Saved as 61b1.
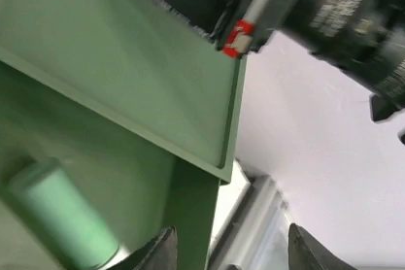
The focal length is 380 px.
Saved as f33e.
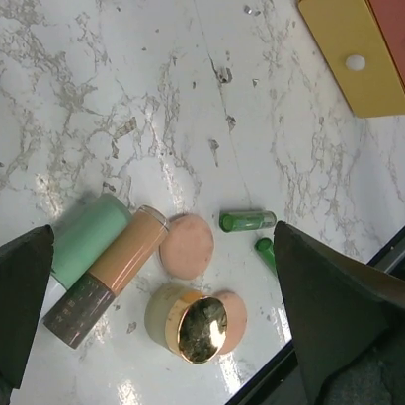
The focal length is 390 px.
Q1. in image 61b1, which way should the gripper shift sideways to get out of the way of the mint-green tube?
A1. right

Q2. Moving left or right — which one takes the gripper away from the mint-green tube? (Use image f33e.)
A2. right

